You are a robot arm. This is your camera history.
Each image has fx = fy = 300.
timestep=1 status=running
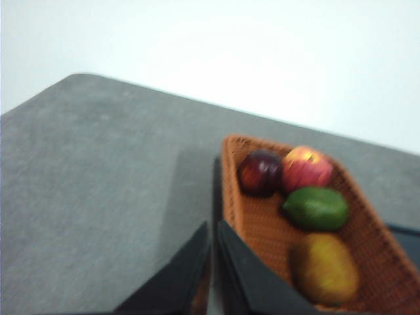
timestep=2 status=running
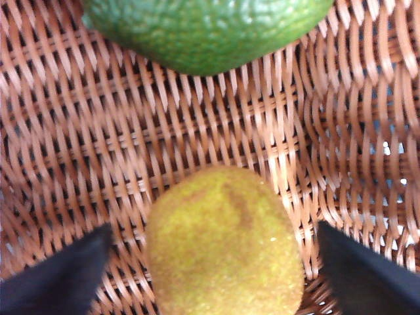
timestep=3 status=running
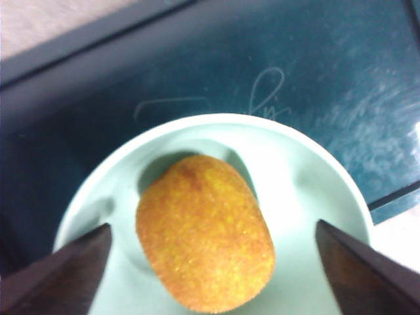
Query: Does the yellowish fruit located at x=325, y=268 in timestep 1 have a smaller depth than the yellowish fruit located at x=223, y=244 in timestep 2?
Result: no
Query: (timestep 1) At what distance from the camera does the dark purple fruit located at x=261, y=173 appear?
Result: 40 centimeters
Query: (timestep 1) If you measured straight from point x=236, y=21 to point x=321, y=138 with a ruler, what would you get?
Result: 34 centimeters
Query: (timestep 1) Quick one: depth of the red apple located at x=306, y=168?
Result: 40 centimeters
